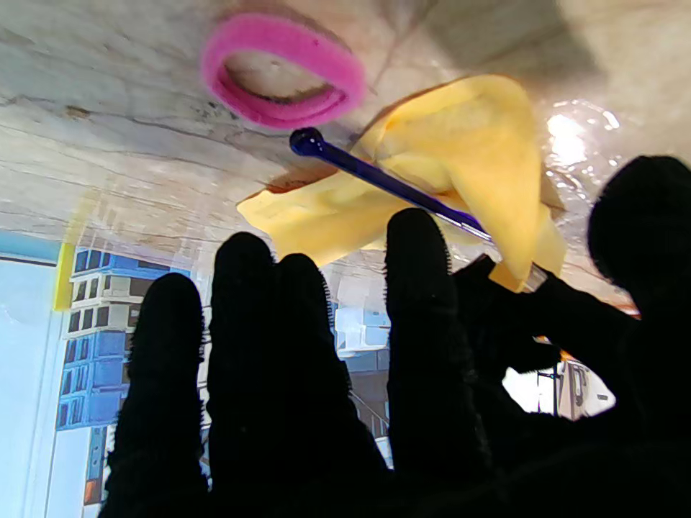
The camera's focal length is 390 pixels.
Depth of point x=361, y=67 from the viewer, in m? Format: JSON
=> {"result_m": 0.098}
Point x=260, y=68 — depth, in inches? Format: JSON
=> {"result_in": 4.0}
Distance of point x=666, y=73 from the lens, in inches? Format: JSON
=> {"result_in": 3.6}
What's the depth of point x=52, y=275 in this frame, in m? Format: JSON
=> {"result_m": 0.363}
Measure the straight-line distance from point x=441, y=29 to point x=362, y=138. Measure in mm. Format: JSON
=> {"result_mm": 49}
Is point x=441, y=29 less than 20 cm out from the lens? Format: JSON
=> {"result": true}
